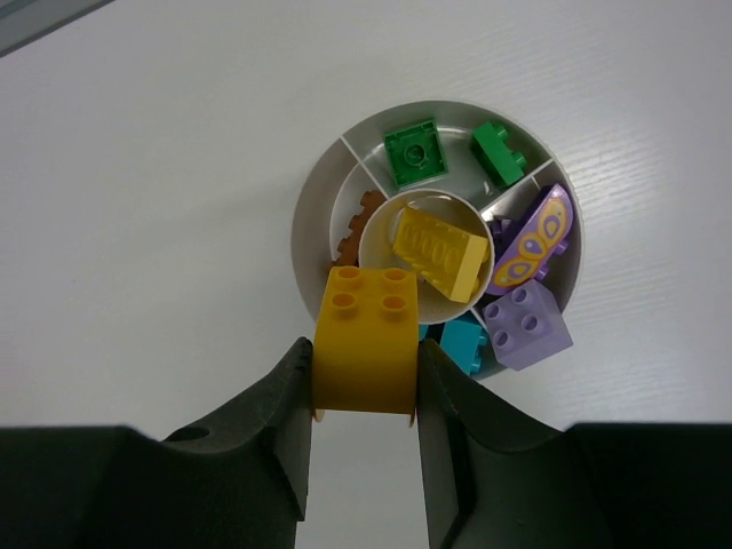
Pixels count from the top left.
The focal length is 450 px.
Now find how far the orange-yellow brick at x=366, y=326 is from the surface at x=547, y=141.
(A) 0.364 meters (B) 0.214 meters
B
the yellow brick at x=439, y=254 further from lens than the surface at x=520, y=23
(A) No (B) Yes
A
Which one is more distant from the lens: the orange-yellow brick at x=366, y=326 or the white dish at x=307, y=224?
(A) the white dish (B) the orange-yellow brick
A
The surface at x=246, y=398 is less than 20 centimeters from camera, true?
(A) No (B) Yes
B
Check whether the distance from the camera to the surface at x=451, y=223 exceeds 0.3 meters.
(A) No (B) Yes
A
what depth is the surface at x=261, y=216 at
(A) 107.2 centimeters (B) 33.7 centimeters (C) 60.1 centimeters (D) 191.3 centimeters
B
